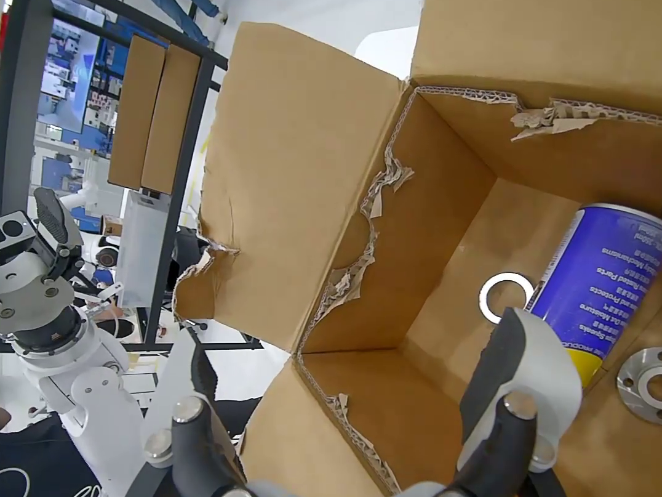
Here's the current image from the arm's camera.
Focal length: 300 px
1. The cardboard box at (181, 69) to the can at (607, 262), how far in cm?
77.7 cm
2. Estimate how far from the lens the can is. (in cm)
19.9 cm
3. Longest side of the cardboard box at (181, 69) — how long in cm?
28.8 cm
